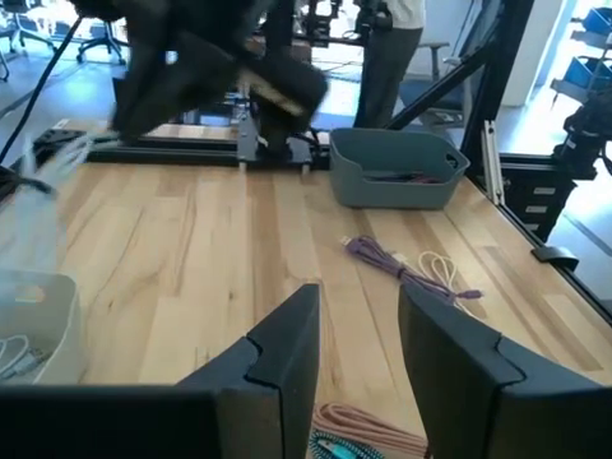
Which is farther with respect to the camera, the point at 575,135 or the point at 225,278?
the point at 575,135

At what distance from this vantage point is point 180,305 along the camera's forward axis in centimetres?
43.0

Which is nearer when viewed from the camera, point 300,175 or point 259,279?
point 259,279

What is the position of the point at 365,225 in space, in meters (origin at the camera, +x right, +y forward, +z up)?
(0.086, 0.592, 0.006)

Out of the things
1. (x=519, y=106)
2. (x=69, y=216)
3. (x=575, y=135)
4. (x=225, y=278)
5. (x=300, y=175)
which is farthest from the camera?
(x=519, y=106)

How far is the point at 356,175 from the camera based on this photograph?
59.9 centimetres

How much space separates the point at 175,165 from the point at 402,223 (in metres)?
0.390

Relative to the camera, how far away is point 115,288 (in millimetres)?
444

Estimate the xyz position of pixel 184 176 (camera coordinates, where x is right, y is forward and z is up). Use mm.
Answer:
(-195, 674, 85)

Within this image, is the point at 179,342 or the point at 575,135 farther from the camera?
the point at 575,135

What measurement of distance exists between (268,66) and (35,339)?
12.27 inches

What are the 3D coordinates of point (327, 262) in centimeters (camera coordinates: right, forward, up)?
(2.6, 51.1, -4.0)

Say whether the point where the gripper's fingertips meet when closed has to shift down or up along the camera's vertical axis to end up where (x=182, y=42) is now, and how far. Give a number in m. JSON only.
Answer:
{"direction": "up", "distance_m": 0.125}

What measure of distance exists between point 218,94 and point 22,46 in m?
5.492

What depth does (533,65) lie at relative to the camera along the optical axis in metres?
4.143

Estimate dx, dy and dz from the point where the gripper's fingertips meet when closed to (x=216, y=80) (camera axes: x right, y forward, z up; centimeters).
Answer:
(-6.7, 13.3, 10.6)

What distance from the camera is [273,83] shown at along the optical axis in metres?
0.239

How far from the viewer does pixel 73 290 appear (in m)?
0.330

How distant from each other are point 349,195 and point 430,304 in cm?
53.8

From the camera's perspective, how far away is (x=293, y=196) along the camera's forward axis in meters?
0.646

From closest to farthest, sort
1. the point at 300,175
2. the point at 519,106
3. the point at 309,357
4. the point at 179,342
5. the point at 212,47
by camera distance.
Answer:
the point at 309,357
the point at 212,47
the point at 179,342
the point at 300,175
the point at 519,106

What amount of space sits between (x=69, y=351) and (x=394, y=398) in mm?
265

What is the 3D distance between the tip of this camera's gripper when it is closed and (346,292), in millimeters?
363

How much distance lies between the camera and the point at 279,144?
0.712 meters

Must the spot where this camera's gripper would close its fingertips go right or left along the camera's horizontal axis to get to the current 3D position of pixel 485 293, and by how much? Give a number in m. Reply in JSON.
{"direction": "right", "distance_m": 0.199}

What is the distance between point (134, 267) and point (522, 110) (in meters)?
4.357

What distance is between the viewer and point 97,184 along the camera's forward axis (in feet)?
2.067
